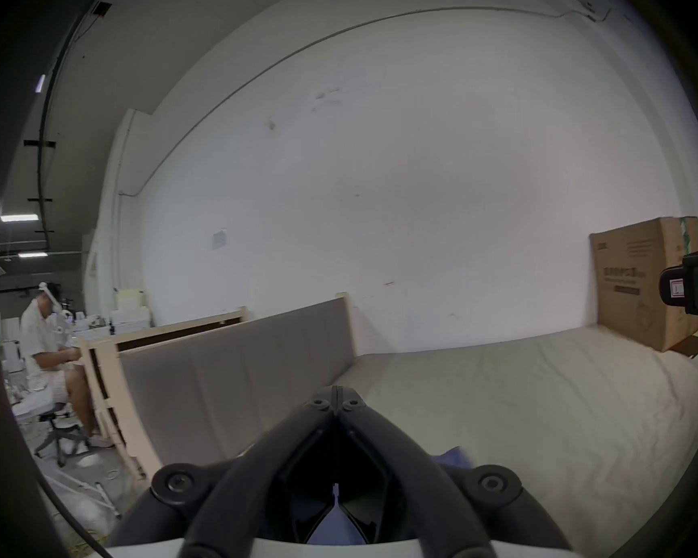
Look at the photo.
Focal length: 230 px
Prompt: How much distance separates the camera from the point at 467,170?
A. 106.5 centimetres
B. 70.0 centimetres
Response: A.

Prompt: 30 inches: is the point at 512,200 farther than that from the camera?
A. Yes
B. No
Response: A.

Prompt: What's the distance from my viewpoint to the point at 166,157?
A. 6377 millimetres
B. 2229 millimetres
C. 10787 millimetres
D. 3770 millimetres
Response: B.

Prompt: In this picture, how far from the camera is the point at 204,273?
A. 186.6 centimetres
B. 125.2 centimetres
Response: A.

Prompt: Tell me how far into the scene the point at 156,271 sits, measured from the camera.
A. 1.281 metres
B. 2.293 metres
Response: B.

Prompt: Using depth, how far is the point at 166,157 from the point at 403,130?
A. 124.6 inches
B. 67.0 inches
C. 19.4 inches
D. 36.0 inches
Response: A.

